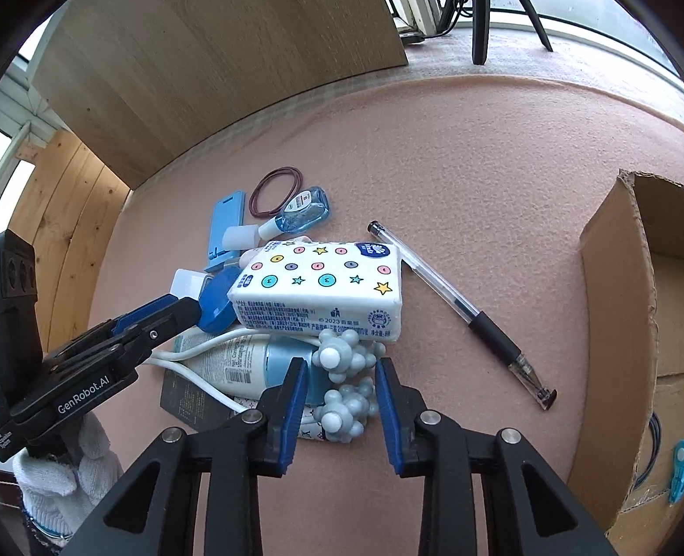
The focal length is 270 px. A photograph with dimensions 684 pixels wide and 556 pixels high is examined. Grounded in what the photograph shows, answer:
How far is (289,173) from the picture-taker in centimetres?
22.1

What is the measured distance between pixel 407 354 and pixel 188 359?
0.481 feet

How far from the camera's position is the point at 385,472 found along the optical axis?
4.66 inches

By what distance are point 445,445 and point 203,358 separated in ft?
0.51

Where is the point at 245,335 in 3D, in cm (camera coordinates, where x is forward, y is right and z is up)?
(14.6, -5.6, -3.2)

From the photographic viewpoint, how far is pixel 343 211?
18.5cm

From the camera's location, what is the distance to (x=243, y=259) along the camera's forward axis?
0.598 ft

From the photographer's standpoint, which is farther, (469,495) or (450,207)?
(450,207)

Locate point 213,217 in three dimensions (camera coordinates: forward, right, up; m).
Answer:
(0.236, -0.124, 0.060)

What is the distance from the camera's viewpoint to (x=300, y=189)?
209 millimetres

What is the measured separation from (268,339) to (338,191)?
0.12 meters

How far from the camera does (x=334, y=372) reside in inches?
4.24

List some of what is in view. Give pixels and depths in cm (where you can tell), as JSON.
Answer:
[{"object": "starred tissue pack", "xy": [322, 290], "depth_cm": 11.0}, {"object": "white cable", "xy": [199, 349]}, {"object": "tin", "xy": [217, 305], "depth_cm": 15.9}, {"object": "pen", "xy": [453, 303], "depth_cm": 13.3}, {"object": "open cardboard box", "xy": [620, 343]}]

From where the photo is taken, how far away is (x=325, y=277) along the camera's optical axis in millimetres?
115

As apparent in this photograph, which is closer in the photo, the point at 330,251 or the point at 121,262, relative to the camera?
the point at 330,251

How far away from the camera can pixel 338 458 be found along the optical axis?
130 millimetres

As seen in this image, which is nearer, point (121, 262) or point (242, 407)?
point (242, 407)

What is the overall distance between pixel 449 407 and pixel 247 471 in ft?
0.35
